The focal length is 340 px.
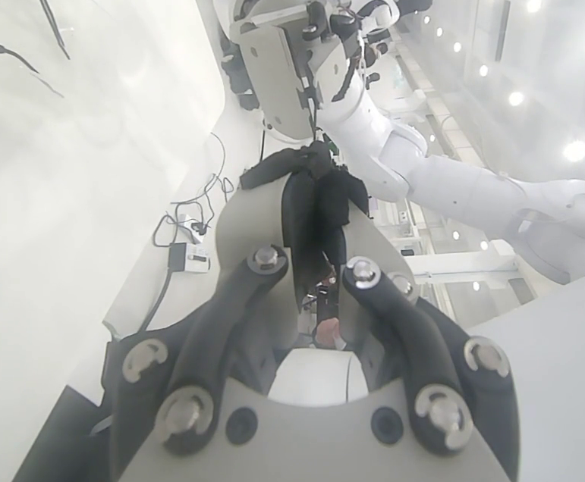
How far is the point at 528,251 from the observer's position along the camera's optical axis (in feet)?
1.522

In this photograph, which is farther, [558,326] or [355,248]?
[558,326]

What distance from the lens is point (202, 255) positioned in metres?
1.825

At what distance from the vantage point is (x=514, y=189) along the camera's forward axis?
1.463 feet

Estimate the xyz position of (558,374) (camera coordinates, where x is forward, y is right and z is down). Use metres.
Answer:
(0.271, 0.213, 0.103)

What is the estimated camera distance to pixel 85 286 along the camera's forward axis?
0.337 m

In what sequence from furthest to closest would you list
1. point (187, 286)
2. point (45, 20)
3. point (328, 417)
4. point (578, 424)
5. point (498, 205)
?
point (187, 286) > point (498, 205) > point (45, 20) > point (578, 424) > point (328, 417)

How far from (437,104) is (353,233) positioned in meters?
6.766

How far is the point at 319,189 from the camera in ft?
0.423

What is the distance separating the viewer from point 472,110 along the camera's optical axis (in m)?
5.394

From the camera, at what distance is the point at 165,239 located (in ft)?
5.264

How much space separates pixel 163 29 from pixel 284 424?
54.3 centimetres

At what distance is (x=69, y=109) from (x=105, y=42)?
0.101 meters

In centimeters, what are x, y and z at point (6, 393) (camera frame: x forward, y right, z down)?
(27.5, -19.4, 9.9)

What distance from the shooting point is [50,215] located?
30.0 centimetres

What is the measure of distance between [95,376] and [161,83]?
2.071ft

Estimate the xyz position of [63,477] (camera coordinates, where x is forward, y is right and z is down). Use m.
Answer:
(0.586, -0.322, 0.326)

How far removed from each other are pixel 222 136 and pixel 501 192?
2.032 m

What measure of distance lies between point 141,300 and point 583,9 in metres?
5.372

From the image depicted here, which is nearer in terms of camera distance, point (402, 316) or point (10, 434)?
point (402, 316)

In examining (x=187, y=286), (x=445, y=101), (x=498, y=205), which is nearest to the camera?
(x=498, y=205)

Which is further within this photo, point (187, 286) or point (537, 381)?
point (187, 286)

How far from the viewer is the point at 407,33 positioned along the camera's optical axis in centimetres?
577.6
